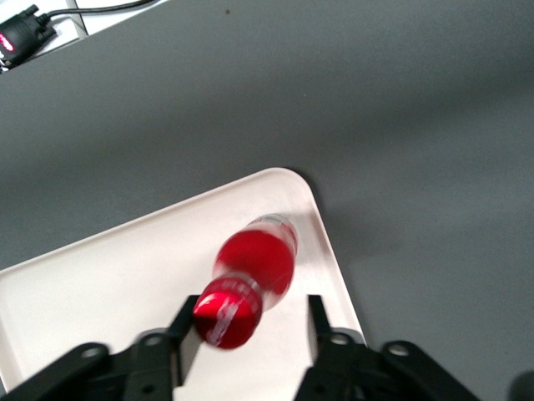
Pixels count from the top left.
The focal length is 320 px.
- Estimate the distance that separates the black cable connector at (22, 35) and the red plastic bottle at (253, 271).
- 13.6 inches
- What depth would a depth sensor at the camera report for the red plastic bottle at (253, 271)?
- 6.3 inches
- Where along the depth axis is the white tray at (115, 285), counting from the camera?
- 12.8 inches
